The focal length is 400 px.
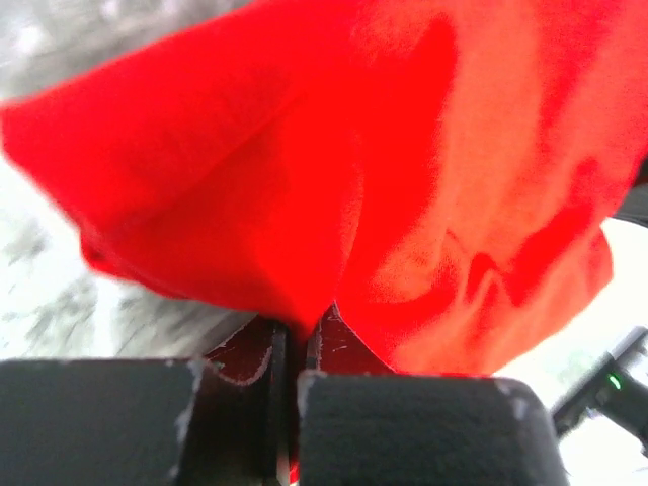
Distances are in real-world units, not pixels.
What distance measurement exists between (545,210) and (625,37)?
0.085 metres

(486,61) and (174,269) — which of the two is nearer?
(174,269)

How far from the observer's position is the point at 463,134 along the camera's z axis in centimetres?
15.4

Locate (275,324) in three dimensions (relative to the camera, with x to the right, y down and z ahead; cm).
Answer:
(-1.2, 2.0, 10.1)

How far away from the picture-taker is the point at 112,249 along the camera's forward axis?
10.6 centimetres

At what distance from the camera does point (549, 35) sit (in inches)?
6.58

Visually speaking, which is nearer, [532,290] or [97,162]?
[97,162]

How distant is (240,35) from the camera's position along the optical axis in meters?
0.102

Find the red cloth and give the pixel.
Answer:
(334, 152)

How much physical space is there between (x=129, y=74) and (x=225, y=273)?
0.057 metres

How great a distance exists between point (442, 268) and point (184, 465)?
0.503ft

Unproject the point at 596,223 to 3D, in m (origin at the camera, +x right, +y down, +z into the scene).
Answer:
(0.150, -0.012, 0.214)

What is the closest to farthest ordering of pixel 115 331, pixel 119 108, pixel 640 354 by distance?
pixel 119 108
pixel 115 331
pixel 640 354

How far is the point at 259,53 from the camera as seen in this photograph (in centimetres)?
10.5

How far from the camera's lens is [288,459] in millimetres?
80

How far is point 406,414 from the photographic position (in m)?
0.031

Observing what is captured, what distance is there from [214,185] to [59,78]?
0.043 m

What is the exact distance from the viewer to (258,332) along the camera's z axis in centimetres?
9.5
